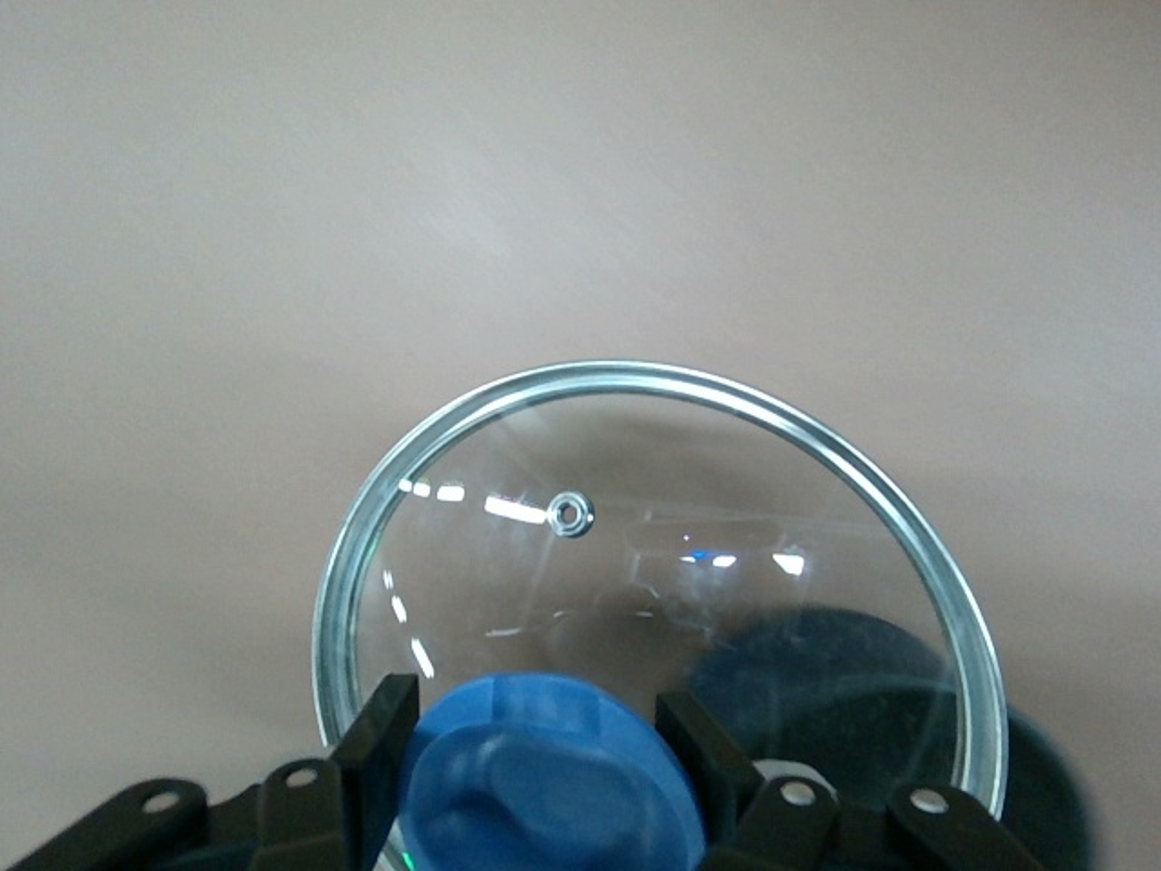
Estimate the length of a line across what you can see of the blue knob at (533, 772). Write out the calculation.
Actual size ≈ 5.2 cm
Endpoints: (405, 772), (682, 772)
Apparent size = 682 - 405 = 277 px
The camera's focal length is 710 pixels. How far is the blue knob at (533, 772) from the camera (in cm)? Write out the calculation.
Depth = focal length · actual size / apparent size = 710 · 5.2 / 277 = 13.3 cm
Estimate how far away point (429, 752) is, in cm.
13.6
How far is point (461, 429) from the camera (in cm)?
20.5
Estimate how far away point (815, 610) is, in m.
0.308
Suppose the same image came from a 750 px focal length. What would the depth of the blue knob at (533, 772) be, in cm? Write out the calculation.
Depth = focal length · actual size / apparent size = 750 · 5.2 / 277 = 14.1 cm
